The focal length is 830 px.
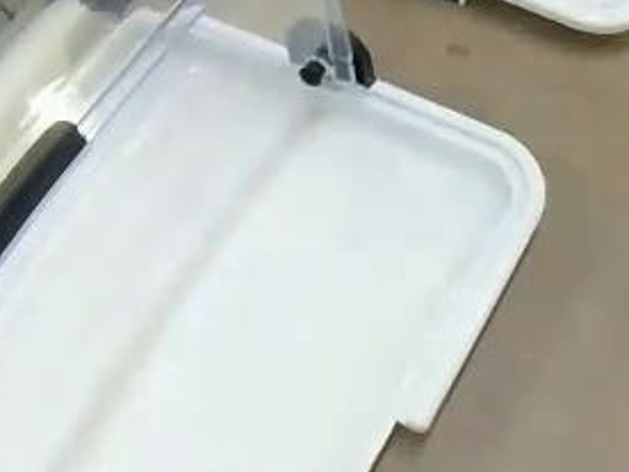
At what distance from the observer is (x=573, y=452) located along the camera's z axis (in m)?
0.41

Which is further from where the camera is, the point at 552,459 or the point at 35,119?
the point at 552,459

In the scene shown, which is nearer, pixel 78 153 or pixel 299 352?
pixel 78 153

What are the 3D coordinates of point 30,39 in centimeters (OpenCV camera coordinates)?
(-12.3, -8.3, 33.5)

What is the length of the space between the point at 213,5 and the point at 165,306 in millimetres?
196

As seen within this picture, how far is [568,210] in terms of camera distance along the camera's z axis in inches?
18.61

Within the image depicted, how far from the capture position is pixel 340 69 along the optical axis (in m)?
0.48

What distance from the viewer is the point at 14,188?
27.3cm

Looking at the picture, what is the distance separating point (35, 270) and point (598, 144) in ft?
1.17

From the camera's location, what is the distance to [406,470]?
1.354ft

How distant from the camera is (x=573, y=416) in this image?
1.363 ft

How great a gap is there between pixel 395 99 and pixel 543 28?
0.13 meters

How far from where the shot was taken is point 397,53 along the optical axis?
54.2cm

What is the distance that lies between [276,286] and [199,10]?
7.25 inches

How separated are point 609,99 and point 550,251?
12.3 centimetres

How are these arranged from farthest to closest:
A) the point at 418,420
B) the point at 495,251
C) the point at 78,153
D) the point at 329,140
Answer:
the point at 329,140 → the point at 495,251 → the point at 418,420 → the point at 78,153

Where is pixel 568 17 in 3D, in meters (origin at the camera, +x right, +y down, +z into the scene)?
(0.163, -0.145, 0.509)

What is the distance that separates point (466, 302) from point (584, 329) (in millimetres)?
73

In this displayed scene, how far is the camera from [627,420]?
16.17 inches

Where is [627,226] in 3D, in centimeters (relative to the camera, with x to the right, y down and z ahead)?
(18.5, -0.6, 46.4)

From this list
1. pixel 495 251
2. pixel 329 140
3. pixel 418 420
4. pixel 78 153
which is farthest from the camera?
pixel 329 140

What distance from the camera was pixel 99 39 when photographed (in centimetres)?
32.1
